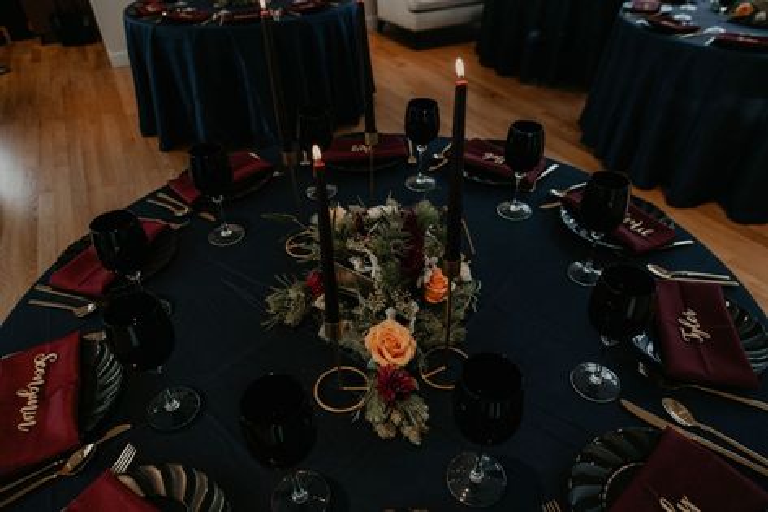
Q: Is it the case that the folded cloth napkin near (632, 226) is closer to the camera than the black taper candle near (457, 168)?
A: nope
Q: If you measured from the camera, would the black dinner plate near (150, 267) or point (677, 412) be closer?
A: point (677, 412)
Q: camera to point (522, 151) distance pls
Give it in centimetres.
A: 125.1cm
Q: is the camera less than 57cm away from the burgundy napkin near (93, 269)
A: nope
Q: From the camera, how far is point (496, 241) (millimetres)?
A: 1281mm
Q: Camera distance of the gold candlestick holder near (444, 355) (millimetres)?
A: 1059mm
